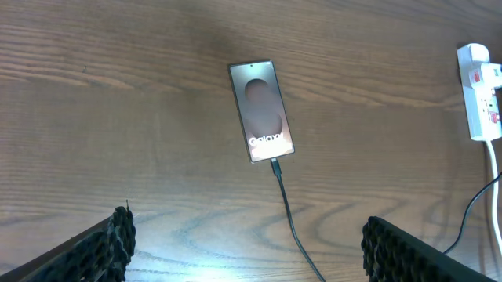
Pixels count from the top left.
How much more must the gripper move forward for its fingers to be level with the phone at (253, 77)? Report lengths in cm.
35.5 cm.
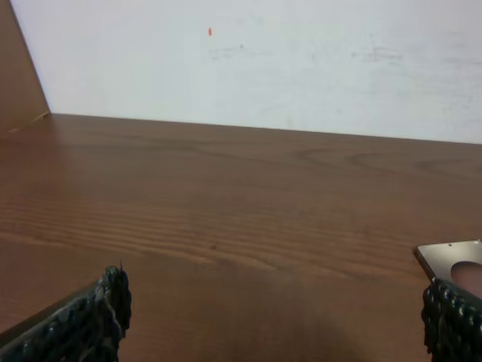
How much more must the gripper move forward for its fingers to be level with the phone? Report lengths in cm.
18.8 cm.
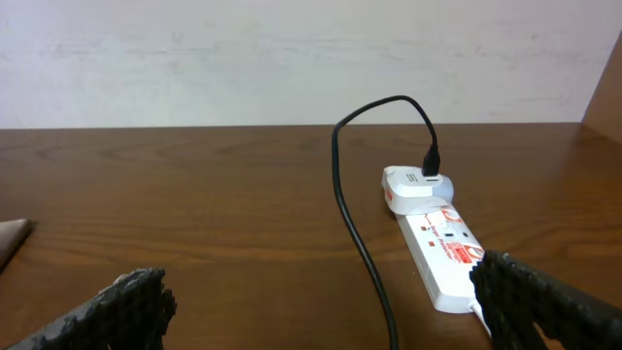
How much more must the gripper move forward for its fingers to be level with the white adapter at (443, 246)? Report lengths in cm.
17.6 cm.
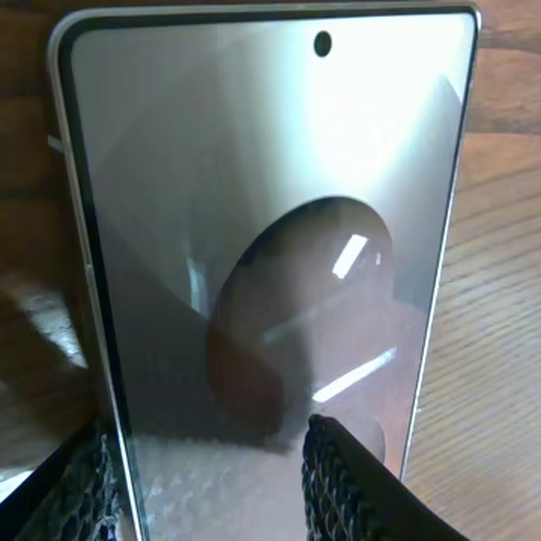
How much more must the gripper move forward for its fingers to be level with the phone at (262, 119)? Report lengths in cm.
0.9 cm.
